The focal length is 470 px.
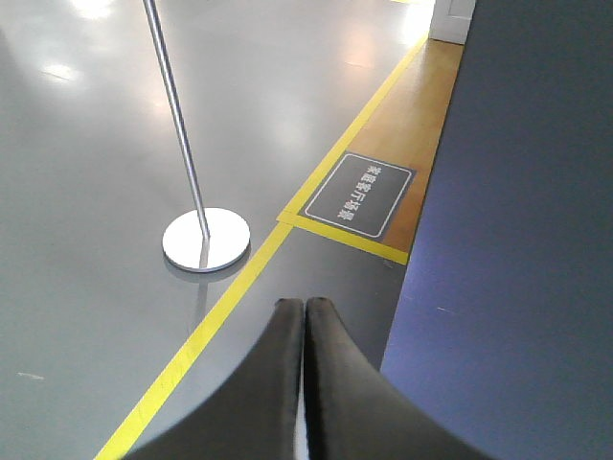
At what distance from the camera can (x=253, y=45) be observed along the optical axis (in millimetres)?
2778

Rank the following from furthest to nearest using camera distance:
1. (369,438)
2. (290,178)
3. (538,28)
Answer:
(290,178), (538,28), (369,438)

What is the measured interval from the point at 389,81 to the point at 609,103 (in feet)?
6.81

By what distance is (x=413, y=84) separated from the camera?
7.849 feet

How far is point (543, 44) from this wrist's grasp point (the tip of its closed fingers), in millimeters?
408

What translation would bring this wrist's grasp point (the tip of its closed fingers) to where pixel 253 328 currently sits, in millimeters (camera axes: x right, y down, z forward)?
(-144, 285, 1205)

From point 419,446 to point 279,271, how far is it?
4.677 feet

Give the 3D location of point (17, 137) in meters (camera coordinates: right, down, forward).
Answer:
(-1.240, -0.340, 2.062)

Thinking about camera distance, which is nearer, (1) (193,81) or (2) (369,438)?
(2) (369,438)

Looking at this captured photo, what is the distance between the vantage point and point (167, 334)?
1312 mm

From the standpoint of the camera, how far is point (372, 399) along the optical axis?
74 millimetres

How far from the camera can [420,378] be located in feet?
2.65

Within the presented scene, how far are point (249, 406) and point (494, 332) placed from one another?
66.7 cm

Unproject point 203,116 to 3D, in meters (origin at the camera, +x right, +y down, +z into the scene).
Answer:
(-0.465, -0.458, 2.177)

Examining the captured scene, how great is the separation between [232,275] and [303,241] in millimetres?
262

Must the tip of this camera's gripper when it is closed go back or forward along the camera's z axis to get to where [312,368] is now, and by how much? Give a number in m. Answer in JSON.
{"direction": "back", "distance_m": 0.025}

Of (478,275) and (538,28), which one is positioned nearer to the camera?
(538,28)

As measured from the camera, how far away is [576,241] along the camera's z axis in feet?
1.73

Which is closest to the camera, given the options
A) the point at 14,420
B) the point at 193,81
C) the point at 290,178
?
the point at 14,420

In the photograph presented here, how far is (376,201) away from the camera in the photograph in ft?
5.65

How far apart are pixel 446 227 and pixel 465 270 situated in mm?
73

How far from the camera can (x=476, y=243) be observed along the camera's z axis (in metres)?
0.58

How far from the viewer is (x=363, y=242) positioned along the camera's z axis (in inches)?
61.55

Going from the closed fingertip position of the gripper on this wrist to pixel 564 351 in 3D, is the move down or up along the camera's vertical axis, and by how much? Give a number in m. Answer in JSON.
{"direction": "down", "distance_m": 0.150}

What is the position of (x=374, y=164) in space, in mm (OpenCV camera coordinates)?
(277, -207, 1888)

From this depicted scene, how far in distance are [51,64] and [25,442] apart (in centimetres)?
213.5

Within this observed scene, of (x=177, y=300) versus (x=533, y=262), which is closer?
(x=533, y=262)
